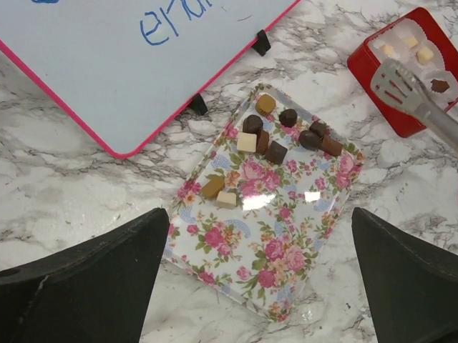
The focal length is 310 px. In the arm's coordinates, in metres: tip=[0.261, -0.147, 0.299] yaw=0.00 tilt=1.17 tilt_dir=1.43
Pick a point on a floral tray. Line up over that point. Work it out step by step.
Floral tray: pixel (247, 246)
Where the gripper would land: (197, 244)
Gap right in the image ≈ 0.067 m
Gap up in the image ≈ -0.002 m
Image right, in the arm's axes = (cos(yaw), sin(yaw)) = (cos(0.00), sin(0.00)) = (1.000, 0.000)
Image up, in the arm's axes = (-sin(yaw), cos(yaw)) = (0.000, 1.000)
Move = gap right × image right + gap up × image up = 0.067 × (1.000, 0.000) + (-0.002) × (0.000, 1.000) = (0.067, -0.002) m
New position = tip + move = (0.261, -0.147) + (0.067, -0.002) = (0.328, -0.149) m
Distance to move = √(0.067² + (-0.002)²) = 0.067 m
Lined up before moving (within 0.02 m)? 0.067 ≥ 0.02, so no
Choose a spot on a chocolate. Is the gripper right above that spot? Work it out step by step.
Chocolate: pixel (276, 150)
Where the gripper would land: (197, 244)
Gap right in the image ≈ 0.101 m
Gap up in the image ≈ 0.134 m
Image right, in the arm's axes = (cos(yaw), sin(yaw)) = (cos(0.00), sin(0.00)) = (1.000, 0.000)
Image up, in the arm's axes = (-sin(yaw), cos(yaw)) = (0.000, 1.000)
Move = gap right × image right + gap up × image up = 0.101 × (1.000, 0.000) + 0.134 × (0.000, 1.000) = (0.101, 0.134) m
New position = tip + move = (0.261, -0.147) + (0.101, 0.134) = (0.362, -0.013) m
Distance to move = √(0.101² + 0.134²) = 0.168 m
Lined up (within 0.02 m)? 0.168 ≥ 0.02, so no
